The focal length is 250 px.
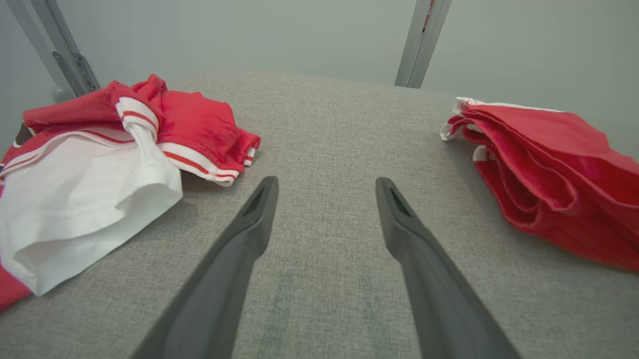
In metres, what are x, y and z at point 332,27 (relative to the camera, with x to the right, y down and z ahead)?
(0.032, -0.357, 0.597)

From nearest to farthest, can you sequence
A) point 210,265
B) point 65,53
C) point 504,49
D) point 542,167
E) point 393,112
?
point 210,265 → point 542,167 → point 393,112 → point 504,49 → point 65,53

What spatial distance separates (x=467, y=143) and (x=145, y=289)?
11.62 inches

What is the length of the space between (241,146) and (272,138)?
4.3cm

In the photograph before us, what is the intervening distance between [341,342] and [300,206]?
0.09m

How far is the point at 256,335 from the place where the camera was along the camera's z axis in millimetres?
125

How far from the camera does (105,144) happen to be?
0.581ft

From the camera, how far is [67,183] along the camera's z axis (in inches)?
5.60

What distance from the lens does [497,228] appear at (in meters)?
0.18

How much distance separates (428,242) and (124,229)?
17.4 centimetres

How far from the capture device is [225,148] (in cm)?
18.6

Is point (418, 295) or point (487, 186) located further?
point (487, 186)

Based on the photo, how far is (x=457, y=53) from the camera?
1.954ft

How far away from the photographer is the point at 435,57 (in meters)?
0.61

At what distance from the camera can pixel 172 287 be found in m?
0.14

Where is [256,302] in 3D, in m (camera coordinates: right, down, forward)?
(-0.036, 0.074, 0.135)

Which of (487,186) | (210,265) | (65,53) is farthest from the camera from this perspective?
(65,53)

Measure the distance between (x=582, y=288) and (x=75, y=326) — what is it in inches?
11.95

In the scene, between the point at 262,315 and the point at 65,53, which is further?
the point at 65,53

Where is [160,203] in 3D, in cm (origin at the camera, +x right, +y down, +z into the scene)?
(-9.7, 2.0, 14.6)

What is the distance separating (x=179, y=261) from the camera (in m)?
0.15

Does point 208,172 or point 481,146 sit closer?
point 208,172

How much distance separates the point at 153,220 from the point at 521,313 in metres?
0.23
